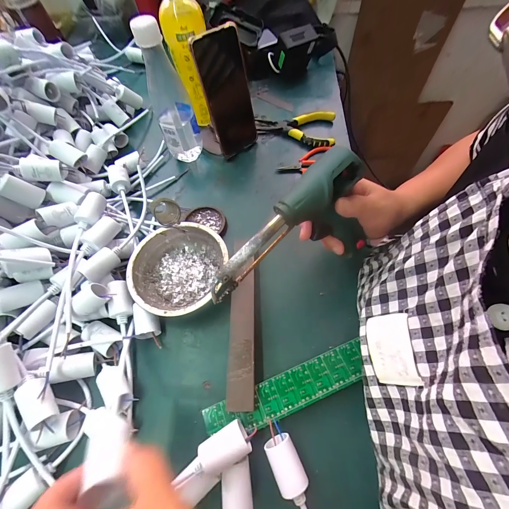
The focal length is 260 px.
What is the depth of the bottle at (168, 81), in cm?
39.3
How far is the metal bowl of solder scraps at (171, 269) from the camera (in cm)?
34.6
